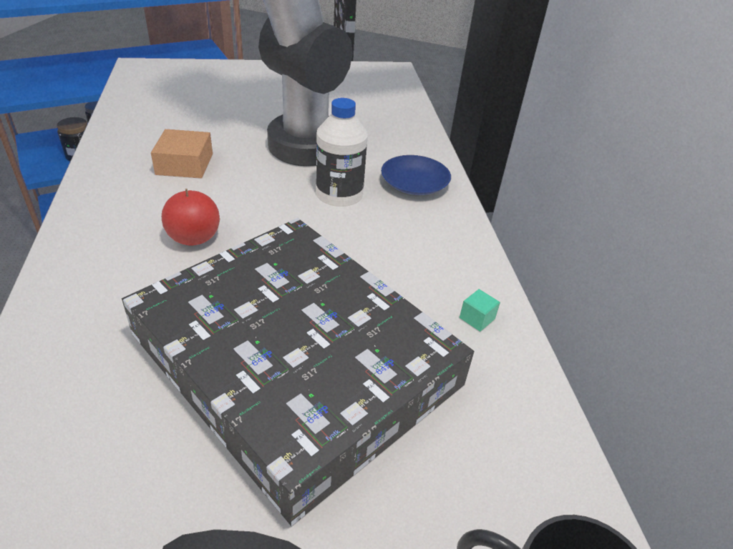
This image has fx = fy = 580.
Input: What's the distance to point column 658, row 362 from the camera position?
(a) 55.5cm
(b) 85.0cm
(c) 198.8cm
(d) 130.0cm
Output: (b)
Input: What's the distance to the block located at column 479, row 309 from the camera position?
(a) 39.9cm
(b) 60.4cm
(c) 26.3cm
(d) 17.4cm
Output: (b)
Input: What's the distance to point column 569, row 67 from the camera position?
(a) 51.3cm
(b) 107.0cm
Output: (b)
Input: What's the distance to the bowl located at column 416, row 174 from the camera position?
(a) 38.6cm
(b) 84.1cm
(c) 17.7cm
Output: (b)
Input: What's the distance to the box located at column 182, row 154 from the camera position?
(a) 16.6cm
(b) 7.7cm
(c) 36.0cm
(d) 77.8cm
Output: (d)
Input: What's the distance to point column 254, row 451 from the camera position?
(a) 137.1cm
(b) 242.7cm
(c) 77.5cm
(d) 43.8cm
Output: (d)
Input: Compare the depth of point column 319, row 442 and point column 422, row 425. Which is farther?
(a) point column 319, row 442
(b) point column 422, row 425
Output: (b)
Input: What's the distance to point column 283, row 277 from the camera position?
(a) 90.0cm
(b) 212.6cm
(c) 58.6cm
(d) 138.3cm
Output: (c)
